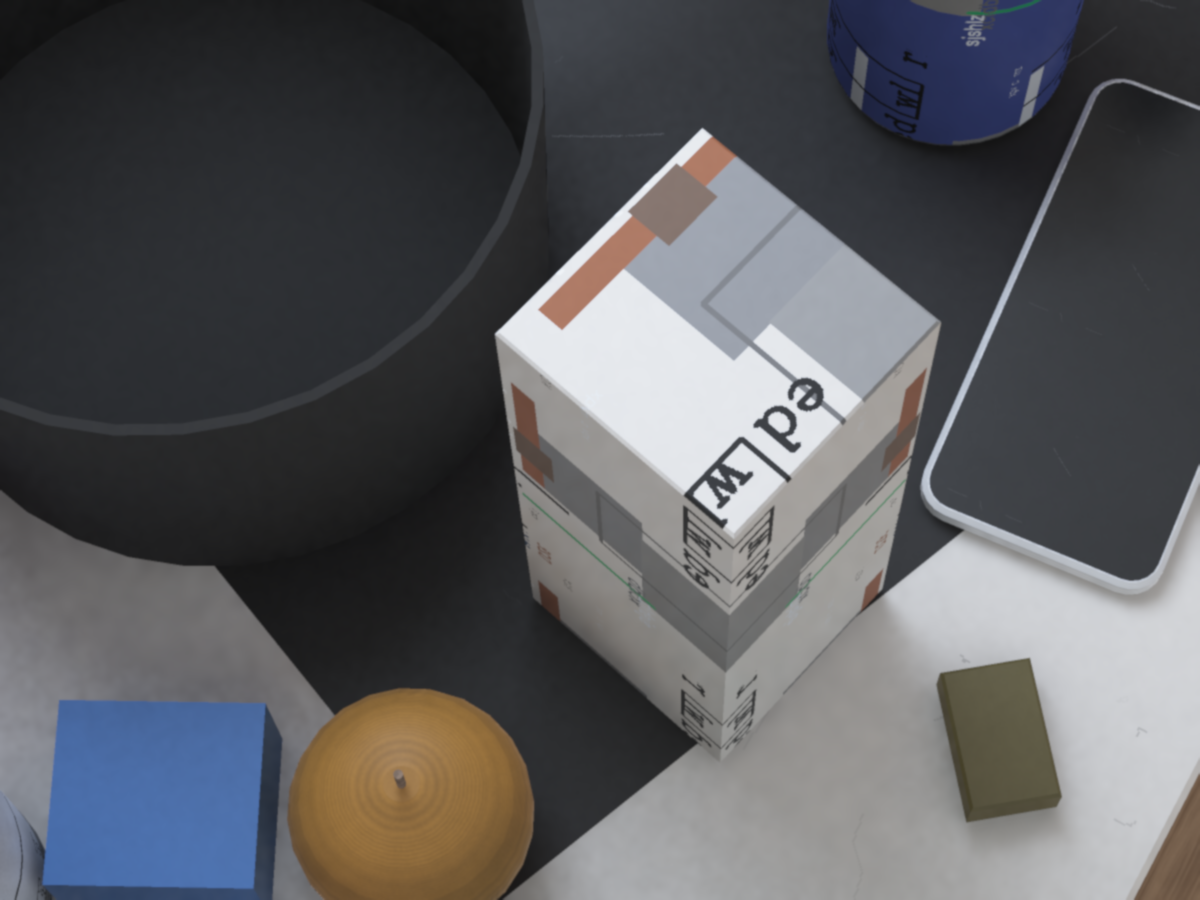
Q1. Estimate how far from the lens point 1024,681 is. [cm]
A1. The camera is 81.9 centimeters from point 1024,681.

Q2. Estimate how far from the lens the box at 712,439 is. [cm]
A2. The camera is 65.0 centimeters from the box at 712,439.

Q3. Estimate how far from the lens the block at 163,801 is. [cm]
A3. The camera is 78.9 centimeters from the block at 163,801.

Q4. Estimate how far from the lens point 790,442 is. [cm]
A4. The camera is 64.9 centimeters from point 790,442.

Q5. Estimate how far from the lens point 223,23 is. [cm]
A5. The camera is 90.8 centimeters from point 223,23.

